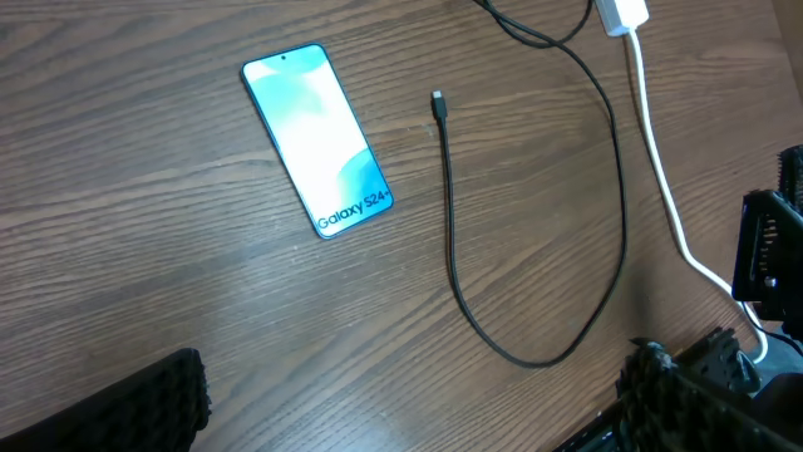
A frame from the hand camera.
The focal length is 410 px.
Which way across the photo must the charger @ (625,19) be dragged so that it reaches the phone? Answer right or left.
Left

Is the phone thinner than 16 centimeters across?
Yes

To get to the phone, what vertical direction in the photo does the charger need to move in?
Down

